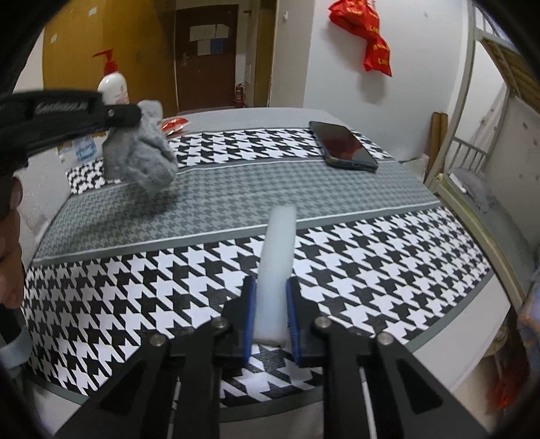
<question>With one ping from a sonar on the camera, would it pick up the echo off the white foam bar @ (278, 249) after the one off the black phone?</question>
<answer>no</answer>
<question>In the OpenGL convention, where the camera looks down the negative z axis, which object has the more negative z value, the black phone or the white foam bar?</question>
<answer>the black phone</answer>
